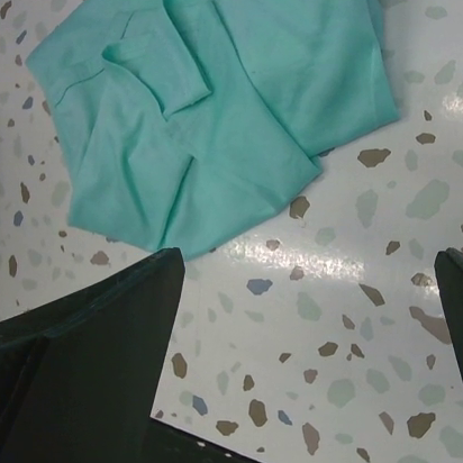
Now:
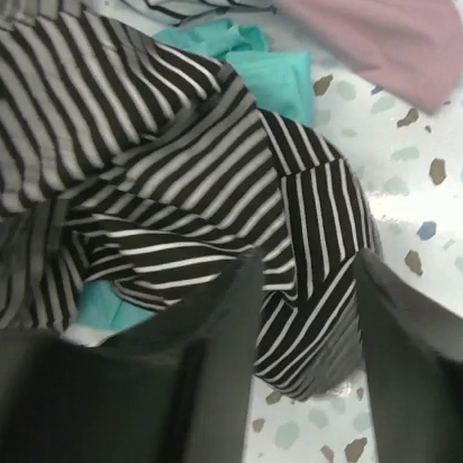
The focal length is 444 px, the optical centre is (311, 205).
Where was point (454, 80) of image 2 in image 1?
out of view
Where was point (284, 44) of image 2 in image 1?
out of view
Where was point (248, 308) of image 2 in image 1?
on the gripper
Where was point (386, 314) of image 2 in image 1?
on the gripper
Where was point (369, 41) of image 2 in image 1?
out of view
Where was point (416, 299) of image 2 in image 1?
on the gripper
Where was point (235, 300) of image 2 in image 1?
on the gripper
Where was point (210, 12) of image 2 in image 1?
out of view
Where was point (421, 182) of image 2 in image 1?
out of view
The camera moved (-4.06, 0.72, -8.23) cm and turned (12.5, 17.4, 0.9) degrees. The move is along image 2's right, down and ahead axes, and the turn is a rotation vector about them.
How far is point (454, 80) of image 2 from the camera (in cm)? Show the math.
Match in image 1: out of view, so can't triangulate
Depth ≈ 33.0 cm
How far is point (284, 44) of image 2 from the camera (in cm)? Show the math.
Match in image 1: out of view, so can't triangulate
Depth ≈ 36.5 cm
